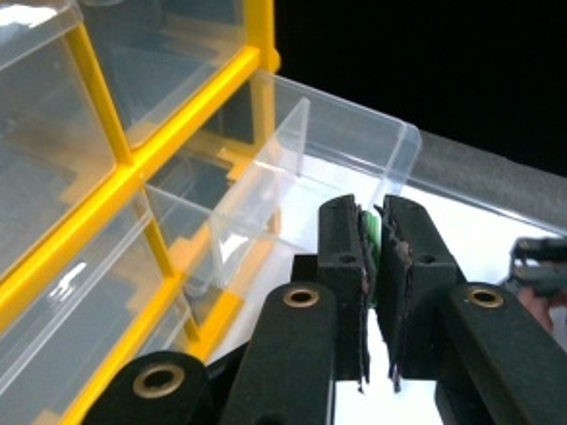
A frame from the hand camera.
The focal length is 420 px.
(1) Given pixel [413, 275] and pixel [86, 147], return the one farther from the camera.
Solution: Pixel [86, 147] lies farther out.
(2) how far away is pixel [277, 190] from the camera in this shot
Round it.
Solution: Somewhere near 30 cm.
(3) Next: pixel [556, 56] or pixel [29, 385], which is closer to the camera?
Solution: The nearer one is pixel [29, 385].
